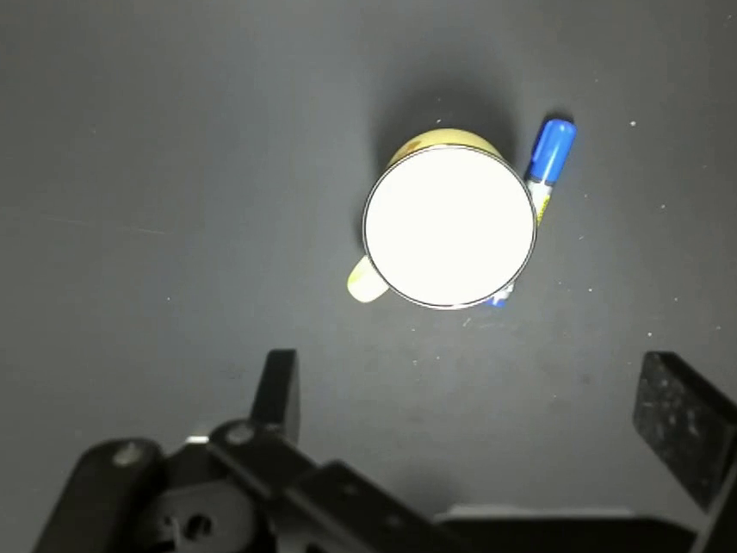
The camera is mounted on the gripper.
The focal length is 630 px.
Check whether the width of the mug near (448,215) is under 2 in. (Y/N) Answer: N.
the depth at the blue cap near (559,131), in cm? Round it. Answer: 40 cm.
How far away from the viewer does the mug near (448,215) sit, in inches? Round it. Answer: 14 in.
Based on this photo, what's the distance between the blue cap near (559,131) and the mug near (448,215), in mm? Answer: 108 mm.
